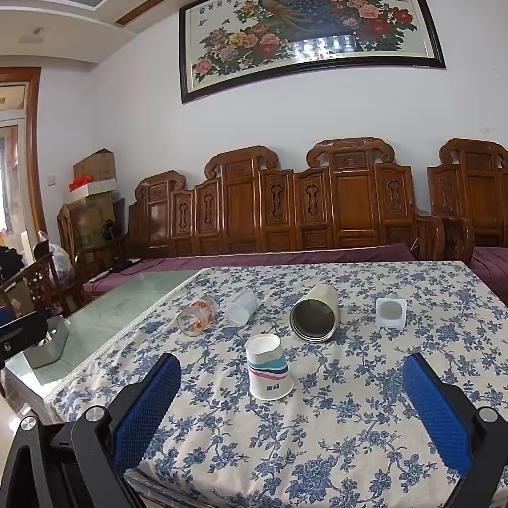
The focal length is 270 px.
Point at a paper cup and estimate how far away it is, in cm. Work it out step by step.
Location: (269, 374)
Endpoints: (248, 368), (287, 365)
Size in the image = √((287 - 248)² + (368 - 365)²) = 39 px
Physical size ≈ 5.8 cm
Distance from the camera = focal length · physical size / size in the image = 270 · 5.8 / 39 = 40.2 cm
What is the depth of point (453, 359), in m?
0.412
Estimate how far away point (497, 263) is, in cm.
99.8
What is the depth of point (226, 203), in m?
1.738
